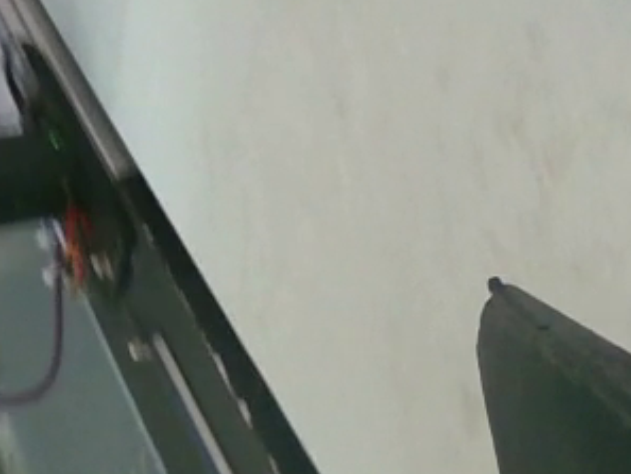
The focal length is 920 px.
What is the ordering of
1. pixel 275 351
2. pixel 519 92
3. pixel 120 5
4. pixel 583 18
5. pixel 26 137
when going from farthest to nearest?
pixel 26 137 > pixel 120 5 > pixel 275 351 > pixel 519 92 > pixel 583 18

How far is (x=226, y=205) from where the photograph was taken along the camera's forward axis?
1.391 ft

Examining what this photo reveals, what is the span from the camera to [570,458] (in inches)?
4.36

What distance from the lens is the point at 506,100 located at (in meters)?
0.261

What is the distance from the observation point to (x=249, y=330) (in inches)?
16.84

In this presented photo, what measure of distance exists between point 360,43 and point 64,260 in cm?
36.8

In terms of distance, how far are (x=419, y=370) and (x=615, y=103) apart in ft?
0.413

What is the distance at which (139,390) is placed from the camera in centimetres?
55.5

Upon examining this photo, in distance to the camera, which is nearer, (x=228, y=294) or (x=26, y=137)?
(x=228, y=294)

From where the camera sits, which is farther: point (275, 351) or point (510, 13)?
point (275, 351)

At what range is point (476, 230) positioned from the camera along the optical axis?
28.2 cm

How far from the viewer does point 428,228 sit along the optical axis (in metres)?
0.302

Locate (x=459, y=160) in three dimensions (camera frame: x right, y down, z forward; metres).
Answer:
(0.043, -0.024, 0.283)

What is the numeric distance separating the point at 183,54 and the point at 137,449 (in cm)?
27.4

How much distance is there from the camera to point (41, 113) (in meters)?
0.603

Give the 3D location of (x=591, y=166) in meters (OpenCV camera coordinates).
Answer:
(0.070, -0.018, 0.241)

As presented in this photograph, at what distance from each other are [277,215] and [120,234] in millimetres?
175

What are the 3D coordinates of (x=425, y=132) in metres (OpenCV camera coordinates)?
(0.034, -0.033, 0.294)

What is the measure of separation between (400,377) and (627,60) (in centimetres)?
14.8

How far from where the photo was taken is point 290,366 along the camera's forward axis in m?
0.399

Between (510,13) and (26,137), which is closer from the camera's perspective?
(510,13)

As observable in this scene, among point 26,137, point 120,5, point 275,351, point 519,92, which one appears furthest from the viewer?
point 26,137

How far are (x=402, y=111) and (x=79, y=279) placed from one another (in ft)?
1.188
